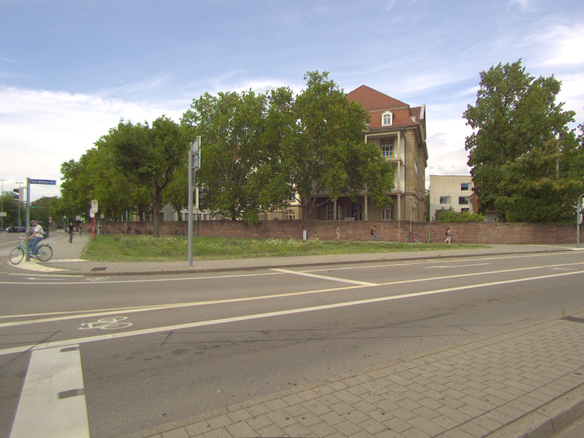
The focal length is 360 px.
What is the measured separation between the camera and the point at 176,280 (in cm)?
1074

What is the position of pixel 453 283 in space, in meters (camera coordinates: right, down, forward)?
(4.46, 1.72, 10.10)

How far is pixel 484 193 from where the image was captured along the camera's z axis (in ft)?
203

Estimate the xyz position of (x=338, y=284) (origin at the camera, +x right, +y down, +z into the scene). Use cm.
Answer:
(129, 174, 996)

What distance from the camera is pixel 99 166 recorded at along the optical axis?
56.1 m

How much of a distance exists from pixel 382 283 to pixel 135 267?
9030 millimetres

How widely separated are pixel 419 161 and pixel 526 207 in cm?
2686

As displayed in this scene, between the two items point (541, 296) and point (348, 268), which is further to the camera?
point (348, 268)

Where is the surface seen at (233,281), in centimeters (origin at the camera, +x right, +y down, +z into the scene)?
(-176, 179, 1064)

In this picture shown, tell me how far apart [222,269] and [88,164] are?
53.5 meters

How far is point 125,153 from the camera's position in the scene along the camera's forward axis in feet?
94.1

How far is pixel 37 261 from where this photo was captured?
47.7ft

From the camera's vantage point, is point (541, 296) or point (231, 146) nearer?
point (541, 296)

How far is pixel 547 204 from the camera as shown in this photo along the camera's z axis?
1549 inches

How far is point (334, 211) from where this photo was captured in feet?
173

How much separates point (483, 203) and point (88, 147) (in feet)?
256

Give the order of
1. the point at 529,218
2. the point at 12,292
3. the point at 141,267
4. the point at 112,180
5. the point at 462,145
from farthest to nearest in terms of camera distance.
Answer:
the point at 462,145 > the point at 112,180 > the point at 529,218 > the point at 141,267 > the point at 12,292

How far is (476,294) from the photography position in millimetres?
8325

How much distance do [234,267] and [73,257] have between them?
7480 millimetres

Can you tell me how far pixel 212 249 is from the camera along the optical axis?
19.3m

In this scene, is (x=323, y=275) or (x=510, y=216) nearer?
(x=323, y=275)

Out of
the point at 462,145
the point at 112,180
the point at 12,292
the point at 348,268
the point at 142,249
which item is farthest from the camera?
the point at 462,145

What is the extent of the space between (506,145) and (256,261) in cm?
4391
